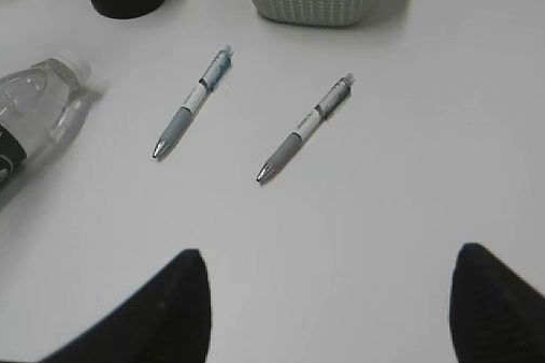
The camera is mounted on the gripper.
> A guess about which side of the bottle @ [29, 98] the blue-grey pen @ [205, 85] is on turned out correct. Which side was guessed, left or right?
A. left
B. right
B.
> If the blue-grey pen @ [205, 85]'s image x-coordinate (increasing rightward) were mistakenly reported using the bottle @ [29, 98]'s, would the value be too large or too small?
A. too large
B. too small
B.
